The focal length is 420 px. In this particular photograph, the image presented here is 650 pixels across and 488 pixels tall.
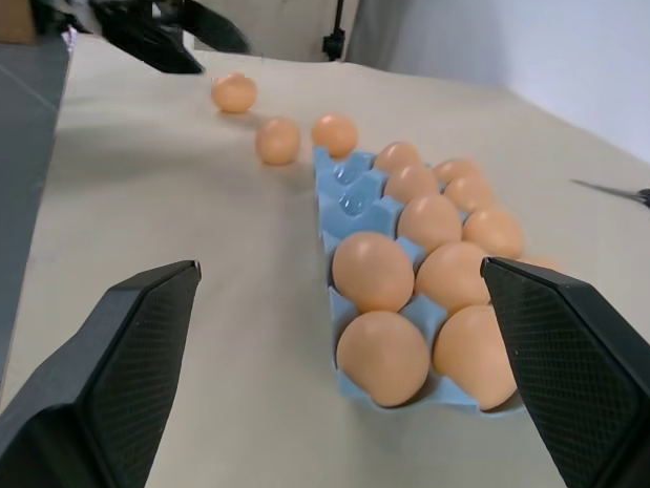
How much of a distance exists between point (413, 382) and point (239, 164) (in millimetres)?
253

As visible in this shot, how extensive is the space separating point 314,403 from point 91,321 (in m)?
0.14

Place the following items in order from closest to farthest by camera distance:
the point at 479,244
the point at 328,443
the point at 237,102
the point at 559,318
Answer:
the point at 559,318
the point at 328,443
the point at 479,244
the point at 237,102

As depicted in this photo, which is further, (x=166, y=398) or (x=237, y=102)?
(x=237, y=102)

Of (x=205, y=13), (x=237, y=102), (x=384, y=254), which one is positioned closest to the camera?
(x=384, y=254)

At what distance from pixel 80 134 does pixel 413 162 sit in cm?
27.7

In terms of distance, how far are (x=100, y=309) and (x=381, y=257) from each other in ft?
0.50

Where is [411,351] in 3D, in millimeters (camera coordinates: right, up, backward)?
(36, -45, -174)

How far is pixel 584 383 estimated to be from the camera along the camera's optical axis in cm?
6.6

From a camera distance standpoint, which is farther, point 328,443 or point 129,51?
point 129,51

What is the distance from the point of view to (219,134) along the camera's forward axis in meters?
0.40

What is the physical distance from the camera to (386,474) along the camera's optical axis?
168mm

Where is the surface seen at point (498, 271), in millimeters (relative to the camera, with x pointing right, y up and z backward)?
(39, -6, -94)

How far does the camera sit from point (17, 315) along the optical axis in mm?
195

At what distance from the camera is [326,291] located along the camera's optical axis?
0.25 meters

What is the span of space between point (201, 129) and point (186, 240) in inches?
7.05

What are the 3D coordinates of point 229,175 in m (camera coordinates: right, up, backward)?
(-0.078, 0.056, -0.339)

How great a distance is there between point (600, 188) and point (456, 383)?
43.5 cm

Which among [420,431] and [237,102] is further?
[237,102]

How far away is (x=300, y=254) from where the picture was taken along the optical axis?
27.4 centimetres

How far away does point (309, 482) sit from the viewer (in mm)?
159

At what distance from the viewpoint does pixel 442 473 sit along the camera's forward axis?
0.17 meters

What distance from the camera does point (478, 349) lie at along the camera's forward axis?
18.5 cm
